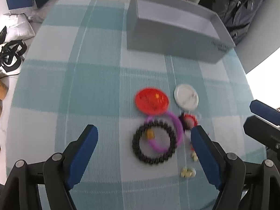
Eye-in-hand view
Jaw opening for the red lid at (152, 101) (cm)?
4.5
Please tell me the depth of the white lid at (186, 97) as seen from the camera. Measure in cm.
20.6
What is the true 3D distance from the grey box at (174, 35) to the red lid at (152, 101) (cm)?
9.8
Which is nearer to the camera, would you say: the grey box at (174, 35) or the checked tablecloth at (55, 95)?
checked tablecloth
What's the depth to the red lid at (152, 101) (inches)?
7.1
